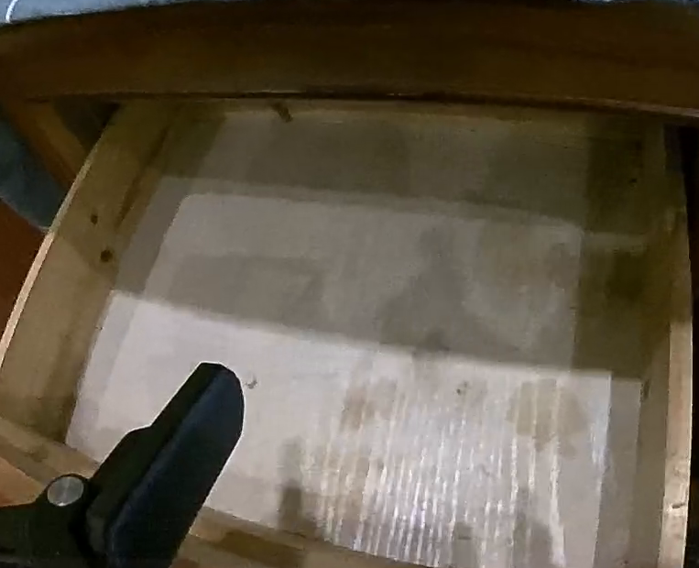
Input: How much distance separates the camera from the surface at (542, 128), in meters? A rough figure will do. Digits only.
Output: 0.34
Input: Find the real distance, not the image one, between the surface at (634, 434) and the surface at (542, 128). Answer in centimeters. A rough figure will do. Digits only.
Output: 20
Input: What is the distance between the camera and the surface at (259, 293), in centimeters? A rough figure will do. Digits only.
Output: 35
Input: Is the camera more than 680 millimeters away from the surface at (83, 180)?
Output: No
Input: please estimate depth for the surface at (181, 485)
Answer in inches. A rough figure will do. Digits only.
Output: 4
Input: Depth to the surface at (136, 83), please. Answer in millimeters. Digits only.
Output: 246
